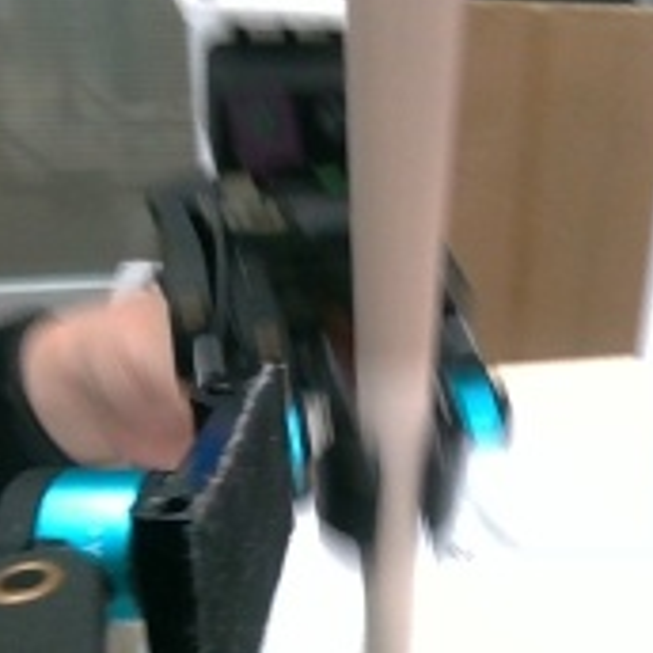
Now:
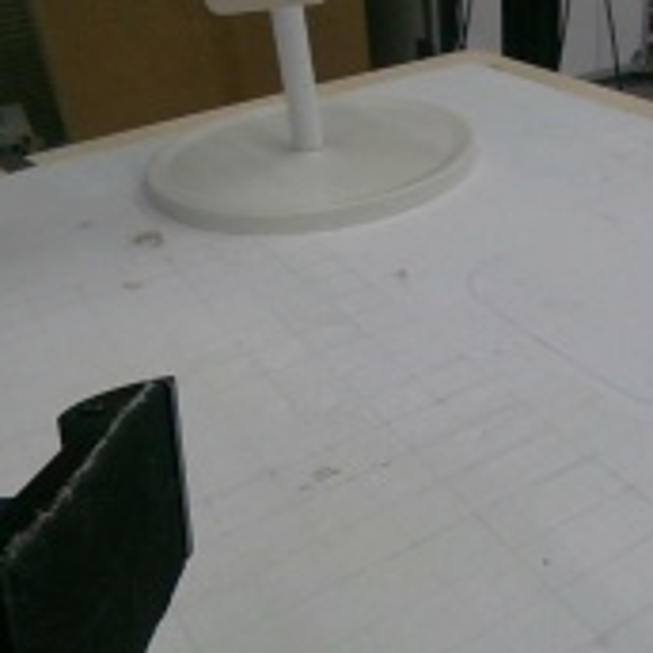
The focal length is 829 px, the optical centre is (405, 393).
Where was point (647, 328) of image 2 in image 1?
out of view
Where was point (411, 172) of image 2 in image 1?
out of view
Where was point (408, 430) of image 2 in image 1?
out of view
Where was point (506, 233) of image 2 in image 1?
out of view
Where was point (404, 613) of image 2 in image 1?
out of view
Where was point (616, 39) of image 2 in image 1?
out of view
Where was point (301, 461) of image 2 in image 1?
out of view
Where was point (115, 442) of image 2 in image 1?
on the gripper
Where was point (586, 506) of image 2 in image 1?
out of view
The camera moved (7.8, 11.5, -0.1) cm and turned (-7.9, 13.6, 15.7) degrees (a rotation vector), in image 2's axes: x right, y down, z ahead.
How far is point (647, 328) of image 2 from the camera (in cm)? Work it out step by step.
In image 1: out of view, so can't triangulate
Depth ≈ 34.6 cm
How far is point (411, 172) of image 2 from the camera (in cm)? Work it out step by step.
In image 1: out of view, so can't triangulate
Depth ≈ 47.9 cm
